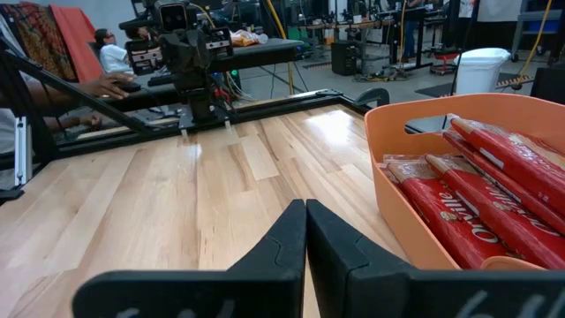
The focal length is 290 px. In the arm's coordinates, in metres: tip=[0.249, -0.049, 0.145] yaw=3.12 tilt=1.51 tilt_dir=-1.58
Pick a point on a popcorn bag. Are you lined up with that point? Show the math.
Popcorn bag: pixel (531, 238)
Going straight down, the gripper lands: below the picture
Offset right in the picture: about 0.144 m
Offset up in the picture: about 0.056 m
Picture right, in the arm's axes = (cos(yaw), sin(yaw)) = (cos(3.12), sin(3.12)) = (-1.000, 0.022)
Picture up, in the arm's axes = (-sin(yaw), cos(yaw)) = (-0.022, -1.000)
Move = offset right * picture right + offset up * picture up = 0.144 * (-1.000, 0.022) + 0.056 * (-0.022, -1.000) = (-0.145, -0.053) m
Target = tip + move = (0.249, -0.049) + (-0.145, -0.053) = (0.104, -0.102) m
Length of the move = sqrt((-0.145)^2 + (-0.053)^2) = 0.154 m
Lined up (within 0.02 m)? 0.154 >= 0.02, so no
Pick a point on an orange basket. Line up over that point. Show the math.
Orange basket: pixel (524, 114)
Going straight down, the gripper lands: below the picture
Offset right in the picture: about 0.254 m
Offset up in the picture: about 0.216 m
Picture right, in the arm's axes = (cos(yaw), sin(yaw)) = (cos(3.12), sin(3.12)) = (-1.000, 0.022)
Picture up, in the arm's axes = (-sin(yaw), cos(yaw)) = (-0.022, -1.000)
Move = offset right * picture right + offset up * picture up = 0.254 * (-1.000, 0.022) + 0.216 * (-0.022, -1.000) = (-0.259, -0.210) m
Target = tip + move = (0.249, -0.049) + (-0.259, -0.210) = (-0.010, -0.259) m
Length of the move = sqrt((-0.259)^2 + (-0.210)^2) = 0.333 m
Already lined up (within 0.02 m)? 0.333 >= 0.02, so no
